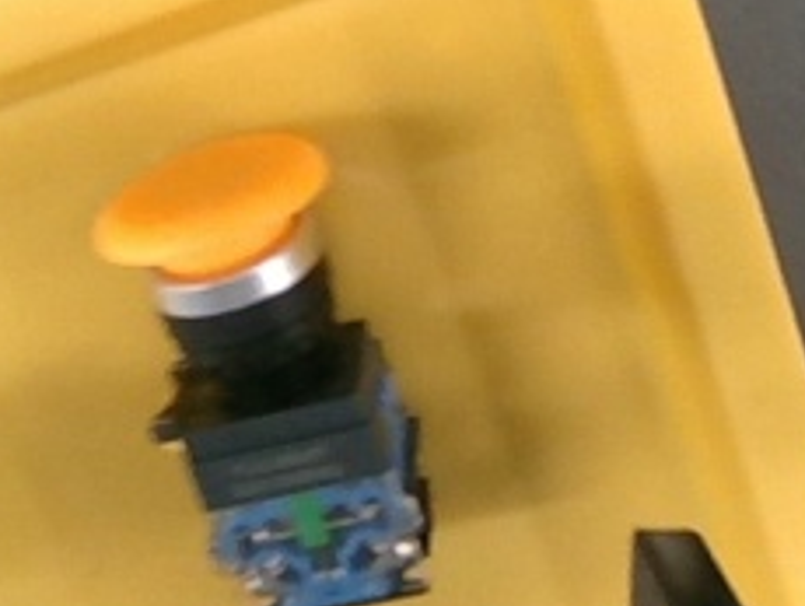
Edge to edge, the yellow-orange cap spans 1.5 inches.
